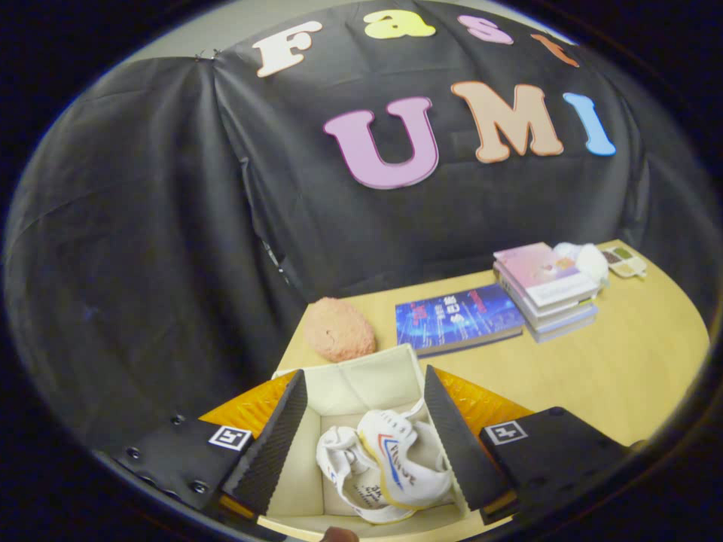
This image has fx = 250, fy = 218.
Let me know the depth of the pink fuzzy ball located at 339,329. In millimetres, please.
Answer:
481 mm
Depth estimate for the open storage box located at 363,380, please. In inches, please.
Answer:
12.1 in
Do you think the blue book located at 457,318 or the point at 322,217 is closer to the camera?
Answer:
the blue book located at 457,318
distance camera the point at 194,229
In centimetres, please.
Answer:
60.1 cm
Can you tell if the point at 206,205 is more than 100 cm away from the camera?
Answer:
no
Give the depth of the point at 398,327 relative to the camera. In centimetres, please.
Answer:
50.7 cm
